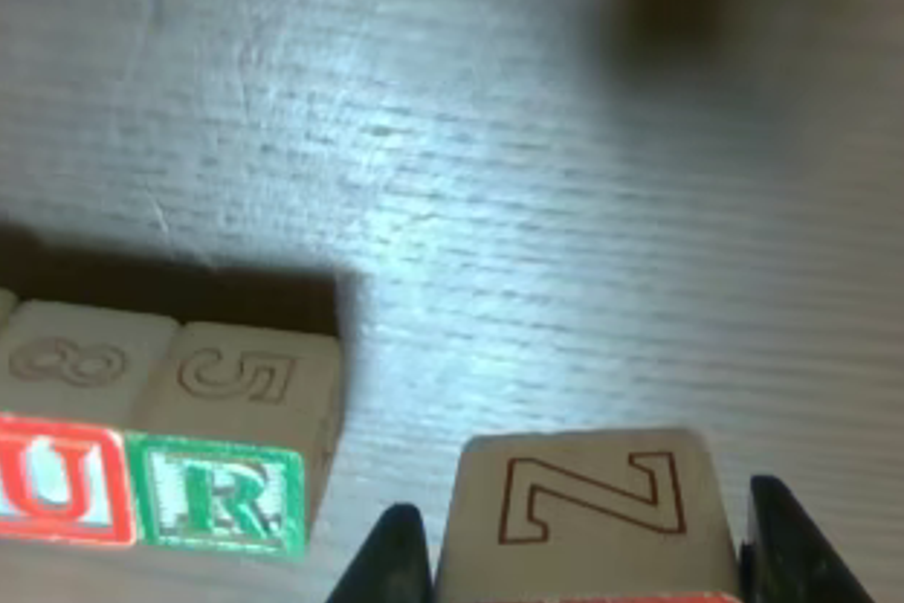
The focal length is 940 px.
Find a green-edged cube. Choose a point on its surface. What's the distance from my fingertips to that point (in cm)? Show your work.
Where the fingertips would meet: pixel (553, 573), depth ≈ 9.5 cm
Green-edged cube: pixel (221, 491), depth ≈ 16.1 cm
Forward = object depth - fingertip depth = 16.1 - 9.5 = 6.6 cm
Right of the fingertips ≈ -5.7 cm
Down from the fingertips ≈ 1.0 cm
Total distance = sqrt(forward^2 + right^2 + down^2) = sqrt(6.6^2 + (-5.7)^2 + 1.0^2) = 8.8 cm
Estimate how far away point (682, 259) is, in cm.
17.0
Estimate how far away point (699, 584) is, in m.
0.086
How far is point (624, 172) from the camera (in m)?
0.161
